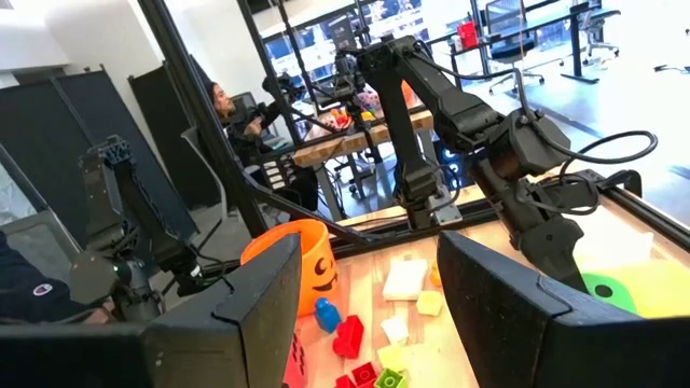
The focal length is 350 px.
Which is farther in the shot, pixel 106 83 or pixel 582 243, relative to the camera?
pixel 106 83

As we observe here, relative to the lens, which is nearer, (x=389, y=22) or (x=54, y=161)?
(x=54, y=161)

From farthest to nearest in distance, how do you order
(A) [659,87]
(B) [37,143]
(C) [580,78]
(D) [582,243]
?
1. (C) [580,78]
2. (A) [659,87]
3. (B) [37,143]
4. (D) [582,243]

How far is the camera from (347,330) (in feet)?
1.83

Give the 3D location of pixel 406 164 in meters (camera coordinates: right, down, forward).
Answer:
(0.130, -0.056, 0.711)

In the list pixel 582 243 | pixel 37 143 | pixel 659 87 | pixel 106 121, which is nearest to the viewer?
pixel 582 243

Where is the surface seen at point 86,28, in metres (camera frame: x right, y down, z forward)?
(-2.709, -1.732, 3.679)

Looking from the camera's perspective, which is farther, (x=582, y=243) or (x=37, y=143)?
(x=37, y=143)

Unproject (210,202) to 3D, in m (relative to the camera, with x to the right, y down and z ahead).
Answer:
(-1.389, 0.106, 3.704)

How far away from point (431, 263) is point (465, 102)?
335 mm

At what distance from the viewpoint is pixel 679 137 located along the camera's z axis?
2.42 metres

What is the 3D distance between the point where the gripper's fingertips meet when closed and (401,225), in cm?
74.1

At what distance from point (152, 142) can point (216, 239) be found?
1237 mm

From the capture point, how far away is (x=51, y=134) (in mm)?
2489

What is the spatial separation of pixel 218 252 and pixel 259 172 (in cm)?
151.0

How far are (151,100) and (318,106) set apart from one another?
81.72 inches

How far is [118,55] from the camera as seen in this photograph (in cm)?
373.6

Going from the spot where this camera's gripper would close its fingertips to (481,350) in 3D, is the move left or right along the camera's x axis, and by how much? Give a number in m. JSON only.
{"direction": "right", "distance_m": 0.022}

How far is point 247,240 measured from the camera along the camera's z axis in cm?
318.3

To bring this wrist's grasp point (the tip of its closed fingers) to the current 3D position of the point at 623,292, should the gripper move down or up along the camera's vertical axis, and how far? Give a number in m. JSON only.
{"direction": "down", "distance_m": 0.097}

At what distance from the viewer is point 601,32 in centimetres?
445.2

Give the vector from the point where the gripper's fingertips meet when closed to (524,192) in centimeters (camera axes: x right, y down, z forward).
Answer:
(21.4, -1.8, 32.2)

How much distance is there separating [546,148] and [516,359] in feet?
1.23

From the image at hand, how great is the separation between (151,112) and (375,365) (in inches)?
150.00

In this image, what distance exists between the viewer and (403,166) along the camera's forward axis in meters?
0.71

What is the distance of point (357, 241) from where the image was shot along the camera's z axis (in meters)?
0.79

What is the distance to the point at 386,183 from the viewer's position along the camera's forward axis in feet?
10.18
